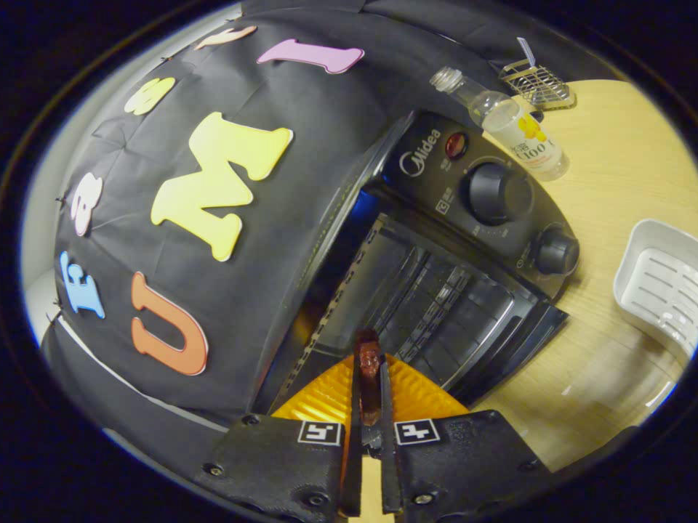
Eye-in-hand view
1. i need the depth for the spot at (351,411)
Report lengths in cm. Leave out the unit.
7.4
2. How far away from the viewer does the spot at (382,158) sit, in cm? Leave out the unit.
9.1
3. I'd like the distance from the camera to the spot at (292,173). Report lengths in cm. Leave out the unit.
43.7
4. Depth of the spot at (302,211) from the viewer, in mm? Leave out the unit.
453
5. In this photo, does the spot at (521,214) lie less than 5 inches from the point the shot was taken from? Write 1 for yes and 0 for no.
1
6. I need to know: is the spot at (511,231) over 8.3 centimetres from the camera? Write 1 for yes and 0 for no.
1
